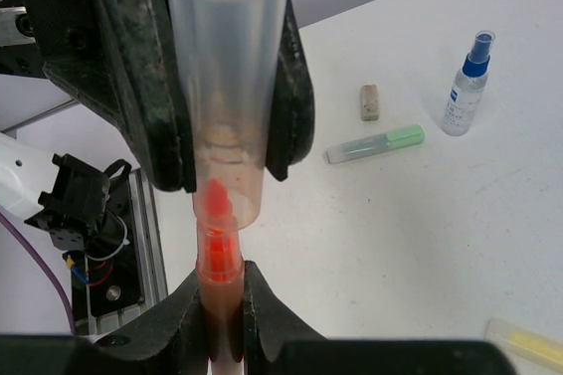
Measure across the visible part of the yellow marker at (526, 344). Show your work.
Real size ≈ 2.4 cm
Edges: (522, 356), (532, 332)
Apparent size = √((532 − 522)² + (356 − 332)²) = 26 px
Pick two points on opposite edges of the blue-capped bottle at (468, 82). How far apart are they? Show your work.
Real size ≈ 3.1 cm
Edges: (456, 78), (484, 87)
Apparent size = √((484 − 456)² + (87 − 78)²) = 29 px
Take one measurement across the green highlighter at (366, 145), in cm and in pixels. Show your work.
Real size ≈ 11.9 cm
Edges: (326, 156), (423, 132)
Apparent size = √((423 − 326)² + (156 − 132)²) = 100 px
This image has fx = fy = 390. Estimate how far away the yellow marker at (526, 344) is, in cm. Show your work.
Distance = focal length × real size / apparent size = 390 × 2.4 / 26 = 36.0 cm
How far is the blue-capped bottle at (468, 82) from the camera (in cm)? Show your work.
Distance = focal length × real size / apparent size = 390 × 3.1 / 29 = 41.7 cm
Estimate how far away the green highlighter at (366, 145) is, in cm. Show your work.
Distance = focal length × real size / apparent size = 390 × 11.9 / 100 = 46.4 cm
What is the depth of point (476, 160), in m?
0.455
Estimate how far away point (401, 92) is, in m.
0.525
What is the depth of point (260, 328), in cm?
8.4
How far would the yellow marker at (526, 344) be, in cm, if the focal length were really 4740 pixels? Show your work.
Distance = focal length × real size / apparent size = 4740 × 2.4 / 26 = 437.5 cm
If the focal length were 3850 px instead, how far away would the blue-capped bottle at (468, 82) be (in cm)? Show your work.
Distance = focal length × real size / apparent size = 3850 × 3.1 / 29 = 411.6 cm
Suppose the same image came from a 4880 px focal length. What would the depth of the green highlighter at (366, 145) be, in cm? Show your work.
Distance = focal length × real size / apparent size = 4880 × 11.9 / 100 = 580.7 cm
